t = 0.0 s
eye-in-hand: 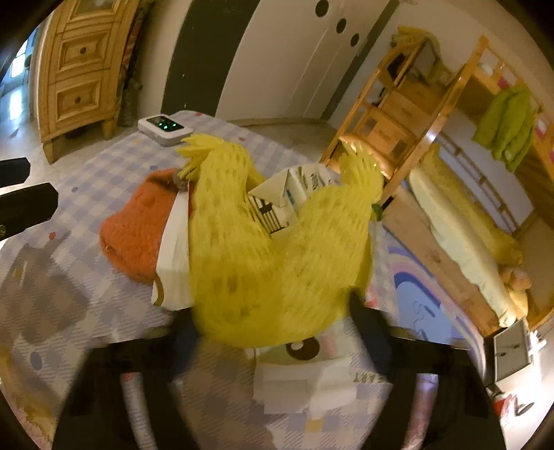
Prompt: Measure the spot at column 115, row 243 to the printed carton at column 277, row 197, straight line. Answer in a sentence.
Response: distance from the spot at column 115, row 243 to the printed carton at column 277, row 197 is roughly 124 millimeters

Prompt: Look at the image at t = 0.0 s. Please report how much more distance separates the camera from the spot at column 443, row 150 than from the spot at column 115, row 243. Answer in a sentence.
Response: Along the viewing axis, the spot at column 443, row 150 lies beyond the spot at column 115, row 243 by 1607 millimeters.

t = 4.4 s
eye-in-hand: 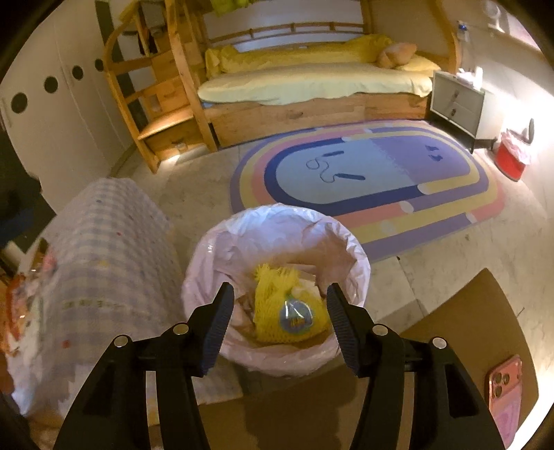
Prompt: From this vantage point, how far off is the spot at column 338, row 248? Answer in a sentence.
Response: The spot at column 338, row 248 sits 328 millimeters from the camera.

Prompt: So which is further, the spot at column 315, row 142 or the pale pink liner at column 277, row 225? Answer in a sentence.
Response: Between the spot at column 315, row 142 and the pale pink liner at column 277, row 225, the object deeper in the scene is the spot at column 315, row 142.

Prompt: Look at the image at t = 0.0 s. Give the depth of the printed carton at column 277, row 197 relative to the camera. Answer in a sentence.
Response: The camera sees the printed carton at column 277, row 197 at a depth of 145 millimeters.

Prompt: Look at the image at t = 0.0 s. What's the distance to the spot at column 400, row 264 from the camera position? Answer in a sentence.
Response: The spot at column 400, row 264 has a depth from the camera of 1049 millimeters.

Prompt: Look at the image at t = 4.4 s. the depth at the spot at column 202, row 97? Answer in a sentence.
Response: Looking through the camera, the spot at column 202, row 97 is about 909 millimeters away.

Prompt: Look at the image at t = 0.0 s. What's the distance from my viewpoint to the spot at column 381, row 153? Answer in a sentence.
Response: The picture puts the spot at column 381, row 153 at a depth of 1336 millimeters.

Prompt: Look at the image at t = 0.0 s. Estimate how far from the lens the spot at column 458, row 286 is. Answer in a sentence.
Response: The range from the camera to the spot at column 458, row 286 is 1024 millimeters.

